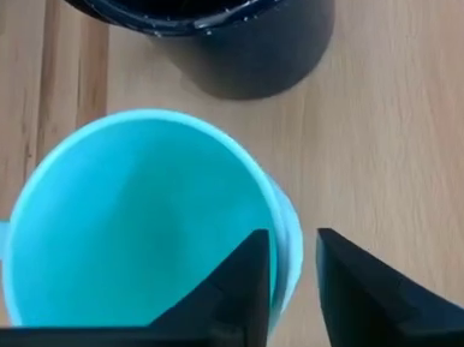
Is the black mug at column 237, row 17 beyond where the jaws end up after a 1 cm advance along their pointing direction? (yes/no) Yes
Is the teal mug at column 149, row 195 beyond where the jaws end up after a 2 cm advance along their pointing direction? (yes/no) Yes
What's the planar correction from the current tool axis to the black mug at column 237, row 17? 1.7 cm left, 6.0 cm up
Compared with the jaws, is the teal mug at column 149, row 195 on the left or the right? Left
